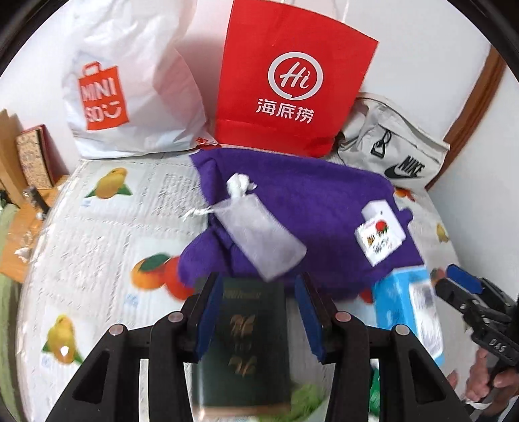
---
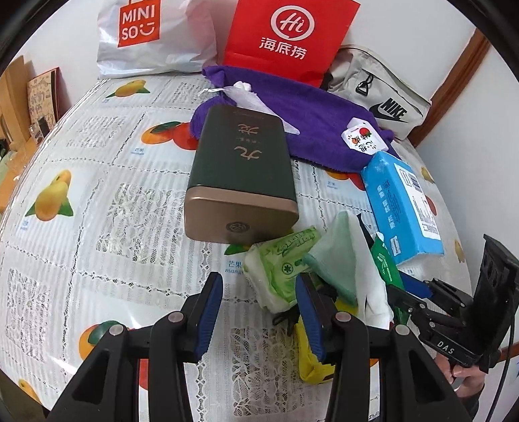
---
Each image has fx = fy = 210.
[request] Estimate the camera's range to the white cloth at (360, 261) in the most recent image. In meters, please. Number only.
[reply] 0.142
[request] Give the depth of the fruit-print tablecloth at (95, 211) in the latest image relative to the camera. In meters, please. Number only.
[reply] 0.150
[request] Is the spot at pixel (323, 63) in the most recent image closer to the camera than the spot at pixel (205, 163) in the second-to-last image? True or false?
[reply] False
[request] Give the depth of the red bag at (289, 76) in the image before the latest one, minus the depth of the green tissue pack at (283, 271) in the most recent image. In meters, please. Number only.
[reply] 0.116
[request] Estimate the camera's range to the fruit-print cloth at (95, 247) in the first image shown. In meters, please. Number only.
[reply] 0.198
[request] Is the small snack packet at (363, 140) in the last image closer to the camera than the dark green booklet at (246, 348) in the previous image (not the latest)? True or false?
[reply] False
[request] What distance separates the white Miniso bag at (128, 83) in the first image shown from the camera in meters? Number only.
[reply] 0.177
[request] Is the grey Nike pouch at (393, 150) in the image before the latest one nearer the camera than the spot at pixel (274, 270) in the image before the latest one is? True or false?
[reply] False
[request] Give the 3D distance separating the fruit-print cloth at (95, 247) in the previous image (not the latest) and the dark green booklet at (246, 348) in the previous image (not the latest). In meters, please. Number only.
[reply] 0.219
